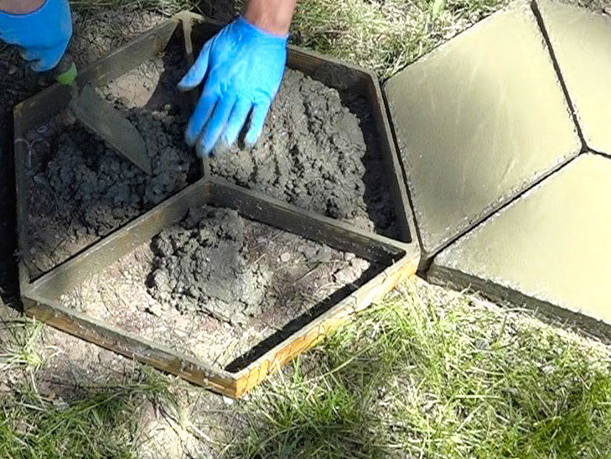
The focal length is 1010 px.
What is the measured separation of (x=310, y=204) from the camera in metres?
2.01

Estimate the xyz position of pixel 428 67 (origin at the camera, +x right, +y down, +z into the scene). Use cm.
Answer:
(27, -36, 230)

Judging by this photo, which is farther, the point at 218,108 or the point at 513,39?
the point at 513,39

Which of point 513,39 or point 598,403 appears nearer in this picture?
point 598,403

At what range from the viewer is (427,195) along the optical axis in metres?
2.11

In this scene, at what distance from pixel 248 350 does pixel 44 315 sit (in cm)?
39

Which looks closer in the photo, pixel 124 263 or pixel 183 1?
pixel 124 263

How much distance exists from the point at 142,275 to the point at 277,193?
313 millimetres

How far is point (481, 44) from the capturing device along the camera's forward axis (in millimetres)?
2347

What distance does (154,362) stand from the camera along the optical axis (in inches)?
73.4

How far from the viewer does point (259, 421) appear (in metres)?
1.90

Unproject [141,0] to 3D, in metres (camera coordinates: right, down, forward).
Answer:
(-0.38, -0.53, 2.30)

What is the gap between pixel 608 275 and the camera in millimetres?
2099

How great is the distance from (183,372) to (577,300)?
0.78m

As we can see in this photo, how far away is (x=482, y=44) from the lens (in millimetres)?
2347

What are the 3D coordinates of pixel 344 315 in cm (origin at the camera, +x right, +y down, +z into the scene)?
(7, 16, 197)

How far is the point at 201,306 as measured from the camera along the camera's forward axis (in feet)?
6.33

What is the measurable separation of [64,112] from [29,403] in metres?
0.60

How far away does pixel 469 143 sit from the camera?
219 cm

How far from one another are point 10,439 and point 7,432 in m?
0.01

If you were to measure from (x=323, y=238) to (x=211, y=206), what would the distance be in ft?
0.75
